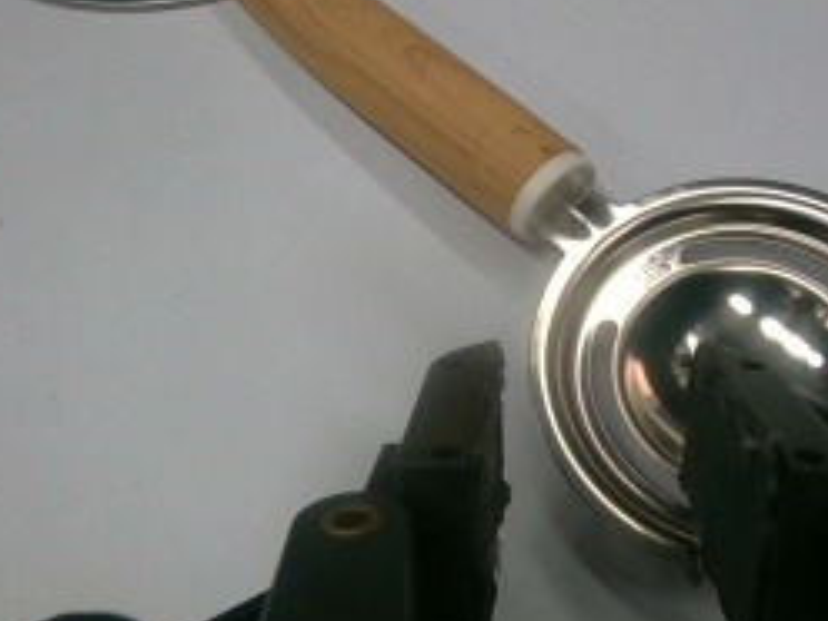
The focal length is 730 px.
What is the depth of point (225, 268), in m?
0.150
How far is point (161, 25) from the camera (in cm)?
18.2
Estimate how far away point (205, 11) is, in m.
0.183
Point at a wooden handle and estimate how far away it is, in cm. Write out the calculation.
Pixel: (402, 101)
Opposite edges: (368, 125), (435, 41)
Size in pixels = sqrt((435 - 368)^2 + (125 - 41)^2) = 107 px
True size: about 2.1 cm
Depth = focal length * true size / size in pixels = 730 * 2.1 / 107 = 14.3 cm
